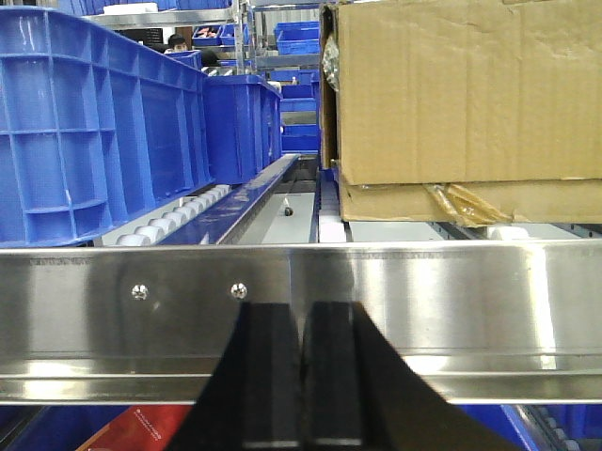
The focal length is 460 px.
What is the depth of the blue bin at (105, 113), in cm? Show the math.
True size ~ 15.8 cm
Opposite edges: (105, 29), (105, 231)
Apparent size = 231 - 29 = 202 px
Distance from the camera = focal length * true size / apparent size = 460 * 15.8 / 202 = 36.0 cm
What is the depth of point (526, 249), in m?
0.259
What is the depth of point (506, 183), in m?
0.408
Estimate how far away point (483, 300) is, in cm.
26.4
